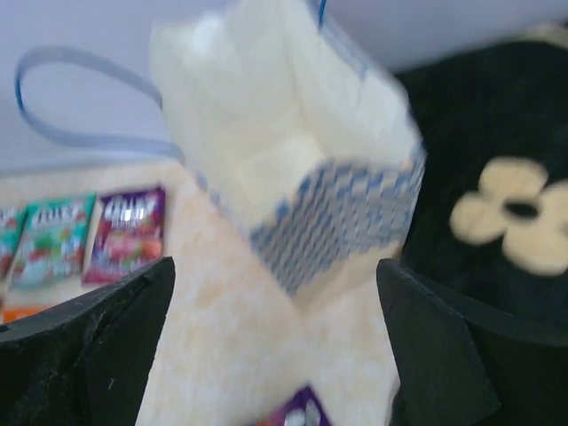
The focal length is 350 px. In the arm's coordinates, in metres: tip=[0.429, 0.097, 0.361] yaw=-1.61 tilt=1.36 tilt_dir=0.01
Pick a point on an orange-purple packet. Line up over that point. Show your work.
Orange-purple packet: pixel (303, 410)
Where the gripper would land: (337, 351)
Gap right in the picture: about -0.045 m
Gap up in the picture: about -0.067 m
Picture right, in the arm's axes = (cos(yaw), sin(yaw)) = (cos(-1.61), sin(-1.61)) = (-0.039, -0.999)
Picture up, in the arm's axes = (-sin(yaw), cos(yaw)) = (0.999, -0.039)
Move = gap right * picture right + gap up * picture up = -0.045 * (-0.039, -0.999) + (-0.067) * (0.999, -0.039) = (-0.065, 0.048) m
New position = tip + move = (0.429, 0.097) + (-0.065, 0.048) = (0.364, 0.145) m
Distance to move = sqrt((-0.065)^2 + 0.048^2) = 0.081 m
Lined up already (within 0.02 m)? 0.081 >= 0.02, so no
